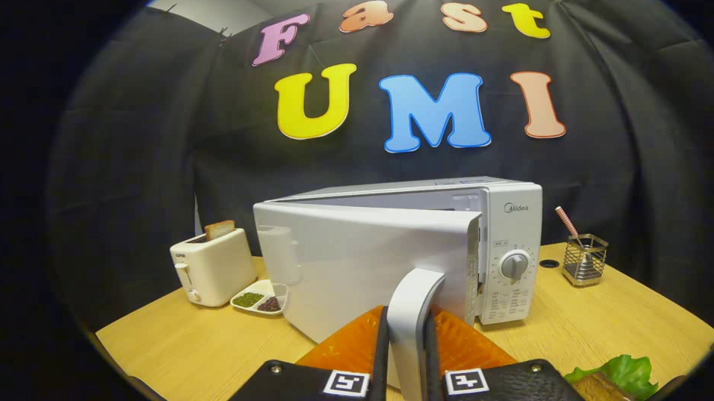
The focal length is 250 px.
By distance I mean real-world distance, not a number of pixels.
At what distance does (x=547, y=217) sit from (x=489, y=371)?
29.71 inches

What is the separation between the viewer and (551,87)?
1.803ft

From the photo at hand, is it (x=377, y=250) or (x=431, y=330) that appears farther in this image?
(x=377, y=250)

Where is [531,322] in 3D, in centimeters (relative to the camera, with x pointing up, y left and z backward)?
(-21.8, -25.6, -26.3)

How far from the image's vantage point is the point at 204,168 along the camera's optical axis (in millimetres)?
921

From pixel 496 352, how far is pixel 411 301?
52 mm

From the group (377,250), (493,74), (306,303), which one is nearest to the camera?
(377,250)

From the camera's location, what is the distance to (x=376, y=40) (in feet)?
2.34

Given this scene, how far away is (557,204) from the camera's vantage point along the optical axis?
22.55 inches

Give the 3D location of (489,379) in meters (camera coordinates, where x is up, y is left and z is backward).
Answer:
(-0.067, -0.039, -0.050)

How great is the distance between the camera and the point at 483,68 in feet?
2.04

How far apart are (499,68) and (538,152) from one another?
0.35 metres

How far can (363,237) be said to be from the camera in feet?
0.53

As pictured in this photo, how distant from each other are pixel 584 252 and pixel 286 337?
0.58 metres

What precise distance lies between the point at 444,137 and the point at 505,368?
71.6 centimetres

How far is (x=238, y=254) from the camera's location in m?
0.57

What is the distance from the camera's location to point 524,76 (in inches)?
22.78

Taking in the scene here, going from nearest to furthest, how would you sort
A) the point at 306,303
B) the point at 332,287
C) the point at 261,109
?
the point at 332,287 < the point at 306,303 < the point at 261,109

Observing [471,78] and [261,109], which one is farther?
[261,109]

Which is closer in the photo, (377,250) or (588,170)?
(377,250)

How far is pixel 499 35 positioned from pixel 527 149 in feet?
1.72

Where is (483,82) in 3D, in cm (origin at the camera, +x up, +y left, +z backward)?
(44.1, -37.4, -62.7)

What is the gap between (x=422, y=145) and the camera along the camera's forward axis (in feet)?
2.29
